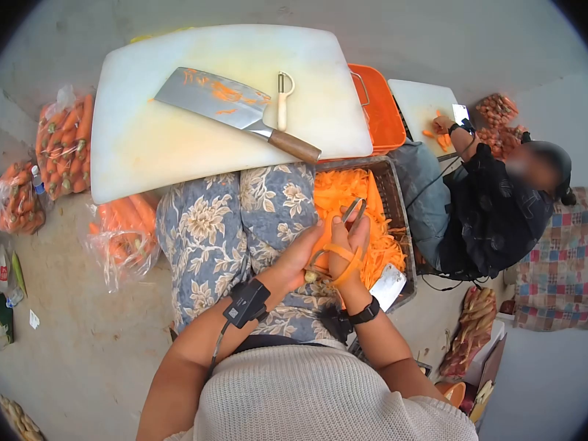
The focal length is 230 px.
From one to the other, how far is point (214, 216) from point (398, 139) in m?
0.582

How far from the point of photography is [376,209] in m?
0.724

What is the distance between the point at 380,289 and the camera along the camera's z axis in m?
0.657

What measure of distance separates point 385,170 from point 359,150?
32.8 centimetres

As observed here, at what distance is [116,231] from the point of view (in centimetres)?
42.1

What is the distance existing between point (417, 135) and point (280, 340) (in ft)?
2.698

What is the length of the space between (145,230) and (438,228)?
92.3cm

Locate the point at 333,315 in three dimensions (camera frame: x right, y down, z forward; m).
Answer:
(0.066, 0.159, 0.352)

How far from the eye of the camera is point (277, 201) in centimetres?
39.6

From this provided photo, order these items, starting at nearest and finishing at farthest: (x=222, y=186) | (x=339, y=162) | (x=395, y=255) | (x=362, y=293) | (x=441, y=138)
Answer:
(x=362, y=293)
(x=222, y=186)
(x=339, y=162)
(x=395, y=255)
(x=441, y=138)

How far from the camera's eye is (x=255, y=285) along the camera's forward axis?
0.947ft

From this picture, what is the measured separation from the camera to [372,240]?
0.691m

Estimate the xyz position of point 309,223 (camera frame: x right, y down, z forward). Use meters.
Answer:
(0.029, 0.006, 0.422)

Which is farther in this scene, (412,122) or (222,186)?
(412,122)

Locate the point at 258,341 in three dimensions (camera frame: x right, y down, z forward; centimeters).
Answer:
(-5.9, 19.6, 32.6)

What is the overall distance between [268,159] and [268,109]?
3.72 inches

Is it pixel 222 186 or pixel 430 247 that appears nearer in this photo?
pixel 222 186

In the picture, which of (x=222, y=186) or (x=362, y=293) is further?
(x=222, y=186)

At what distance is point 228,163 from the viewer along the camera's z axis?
1.139 ft

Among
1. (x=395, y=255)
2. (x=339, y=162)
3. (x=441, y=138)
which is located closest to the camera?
(x=339, y=162)

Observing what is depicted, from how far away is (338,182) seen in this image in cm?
65.6

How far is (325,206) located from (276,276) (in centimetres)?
28.4

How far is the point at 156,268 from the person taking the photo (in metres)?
0.674
